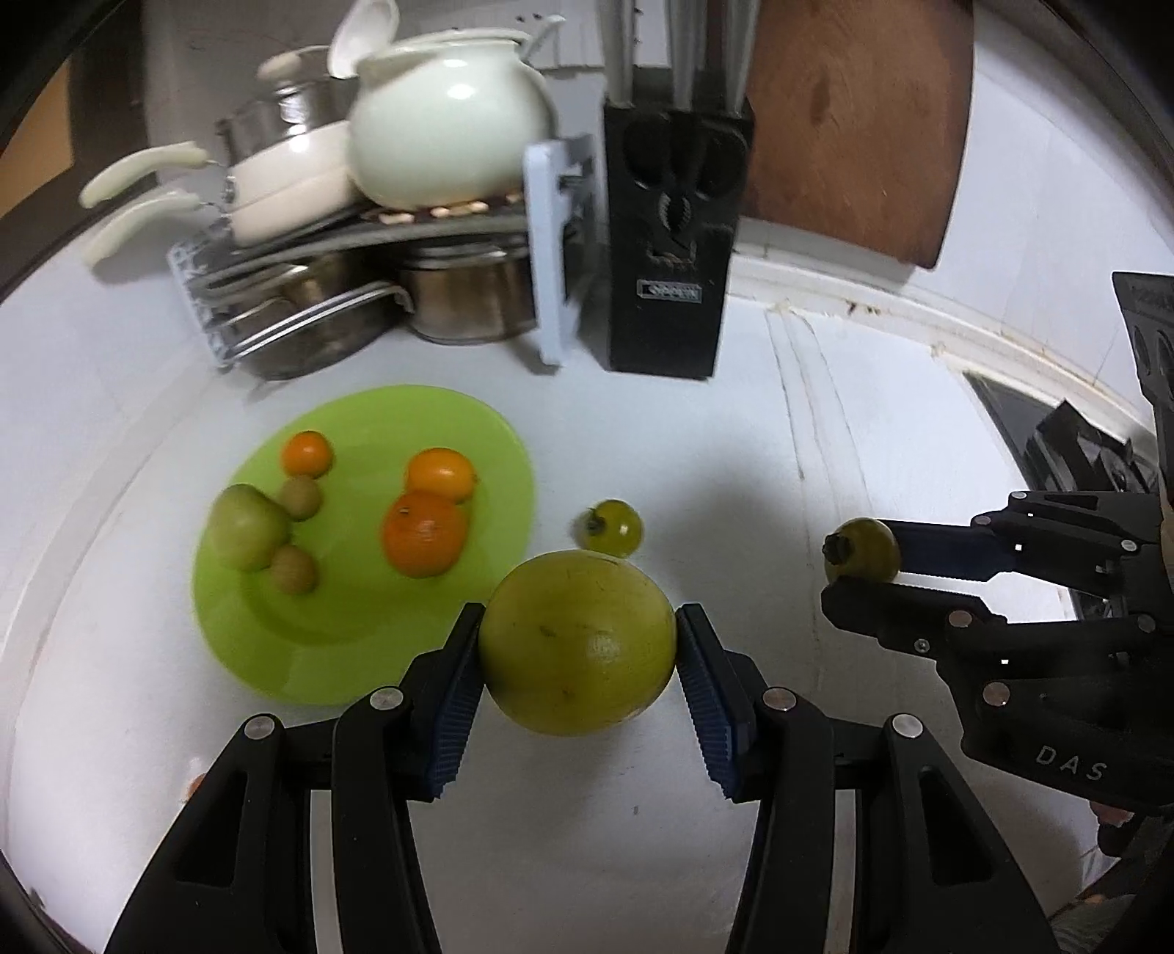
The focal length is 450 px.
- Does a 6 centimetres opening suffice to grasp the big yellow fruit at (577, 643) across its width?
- yep
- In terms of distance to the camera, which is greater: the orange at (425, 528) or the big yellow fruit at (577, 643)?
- the orange
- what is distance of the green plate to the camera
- 18.7 centimetres
